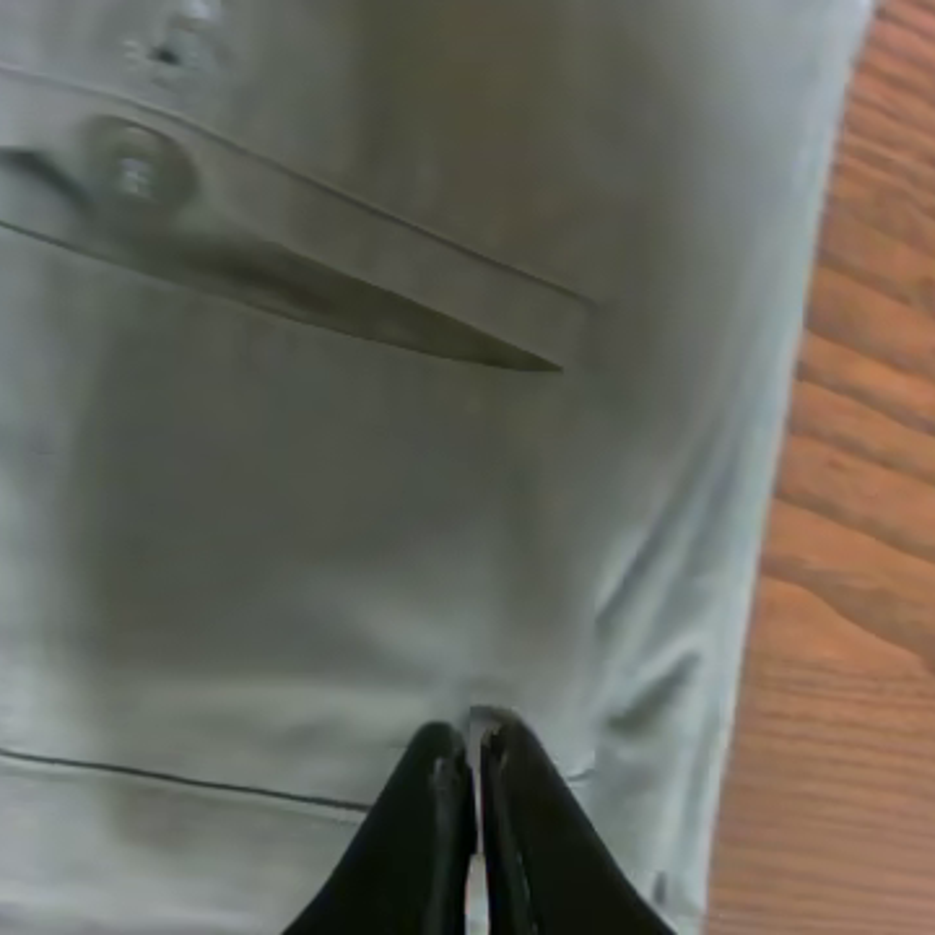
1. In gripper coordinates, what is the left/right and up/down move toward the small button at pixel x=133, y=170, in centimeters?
Left: 4.7 cm; up: 5.8 cm
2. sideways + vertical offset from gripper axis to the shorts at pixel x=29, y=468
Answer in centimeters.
Left: 6.2 cm; up: 2.0 cm
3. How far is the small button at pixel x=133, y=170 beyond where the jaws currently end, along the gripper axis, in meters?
Roughly 0.053 m
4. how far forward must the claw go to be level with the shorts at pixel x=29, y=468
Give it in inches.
Roughly 1.4 in
